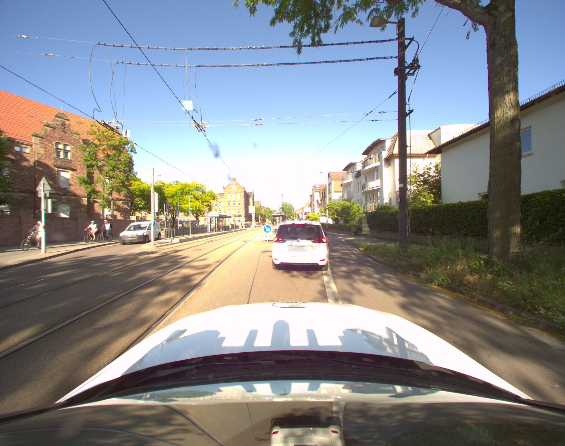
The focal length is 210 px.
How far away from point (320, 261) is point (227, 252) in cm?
663

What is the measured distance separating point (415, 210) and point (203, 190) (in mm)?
54806

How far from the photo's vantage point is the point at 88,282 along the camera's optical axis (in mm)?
5886

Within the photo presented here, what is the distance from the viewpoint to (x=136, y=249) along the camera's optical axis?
43.7 feet

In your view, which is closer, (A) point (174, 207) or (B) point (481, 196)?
(B) point (481, 196)

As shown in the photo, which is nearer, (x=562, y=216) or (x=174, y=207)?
(x=562, y=216)

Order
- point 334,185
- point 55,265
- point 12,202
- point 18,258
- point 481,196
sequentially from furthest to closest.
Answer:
1. point 334,185
2. point 12,202
3. point 481,196
4. point 18,258
5. point 55,265

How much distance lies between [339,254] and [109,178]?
37.3 meters

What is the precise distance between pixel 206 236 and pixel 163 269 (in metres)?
17.8

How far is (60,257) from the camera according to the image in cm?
1095

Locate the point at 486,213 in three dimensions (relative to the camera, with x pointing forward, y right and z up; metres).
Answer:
(4.78, 4.52, 0.18)

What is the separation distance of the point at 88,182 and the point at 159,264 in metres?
32.7

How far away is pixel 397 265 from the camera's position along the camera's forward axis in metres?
6.85

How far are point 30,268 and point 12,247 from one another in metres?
10.3

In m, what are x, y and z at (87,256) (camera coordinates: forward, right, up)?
(10.70, -10.08, -1.75)

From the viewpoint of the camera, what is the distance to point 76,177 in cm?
3184

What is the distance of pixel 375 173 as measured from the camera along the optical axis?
26.7 m

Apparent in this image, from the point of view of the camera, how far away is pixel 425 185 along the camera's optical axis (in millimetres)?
17632

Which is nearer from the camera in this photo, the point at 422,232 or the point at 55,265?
the point at 55,265

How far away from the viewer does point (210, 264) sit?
7980mm

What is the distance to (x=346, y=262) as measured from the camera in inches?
323

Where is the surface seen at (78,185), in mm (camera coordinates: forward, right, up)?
(30005, -29462, 5065)

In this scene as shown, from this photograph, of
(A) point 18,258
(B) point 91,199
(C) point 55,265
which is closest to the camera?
(C) point 55,265
